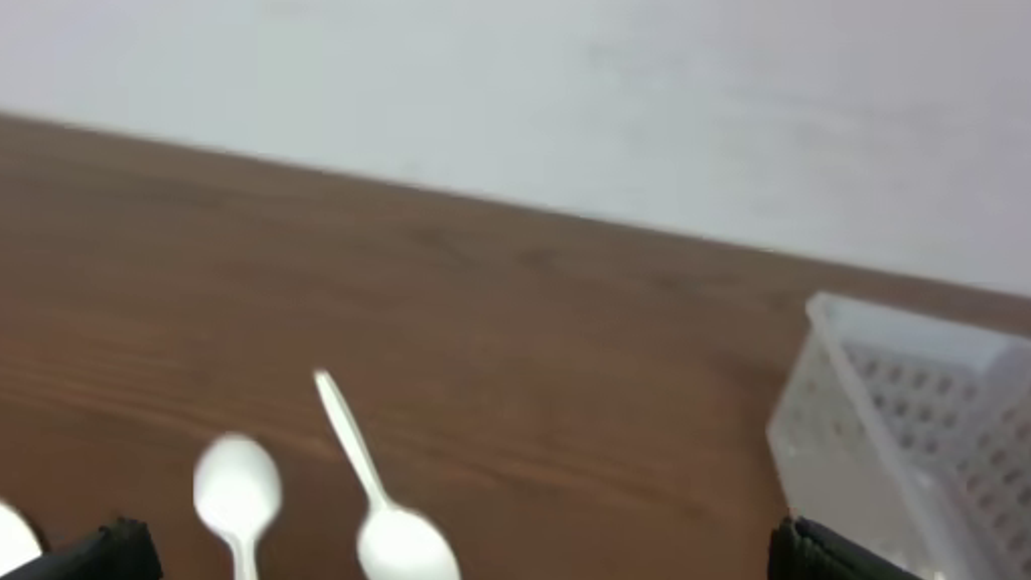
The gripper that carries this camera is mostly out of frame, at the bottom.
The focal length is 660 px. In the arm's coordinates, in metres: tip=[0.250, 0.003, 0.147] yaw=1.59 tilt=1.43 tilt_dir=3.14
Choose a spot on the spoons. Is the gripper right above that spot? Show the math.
Spoons: pixel (407, 564)
Going straight down, the gripper lands: below the image
Gap right in the image ≈ 0.007 m
Gap up in the image ≈ 0.105 m
Image right, in the arm's axes = (cos(yaw), sin(yaw)) = (cos(1.59), sin(1.59)) = (-0.019, 1.000)
Image up, in the arm's axes = (-sin(yaw), cos(yaw)) = (-1.000, -0.019)
Move = gap right * image right + gap up * image up = 0.007 * (-0.019, 1.000) + 0.105 * (-1.000, -0.019) = (-0.105, 0.005) m
Goal = tip + move = (0.250, 0.003) + (-0.105, 0.005) = (0.145, 0.008) m
Length of the move = sqrt((-0.105)^2 + 0.005^2) = 0.105 m
Lined up (within 0.02 m)? 0.105 >= 0.02, so no
